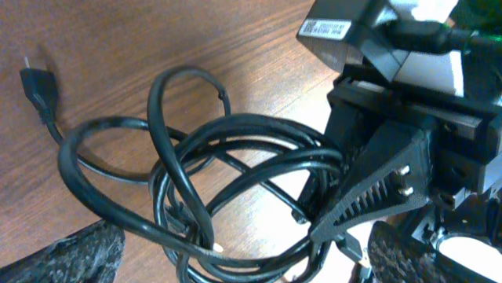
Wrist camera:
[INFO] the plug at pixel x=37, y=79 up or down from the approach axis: up
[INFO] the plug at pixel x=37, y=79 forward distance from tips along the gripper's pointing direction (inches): 4.9
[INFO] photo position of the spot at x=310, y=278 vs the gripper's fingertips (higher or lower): lower
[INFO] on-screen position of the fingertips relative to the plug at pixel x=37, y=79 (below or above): below
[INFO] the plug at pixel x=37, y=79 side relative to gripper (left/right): left
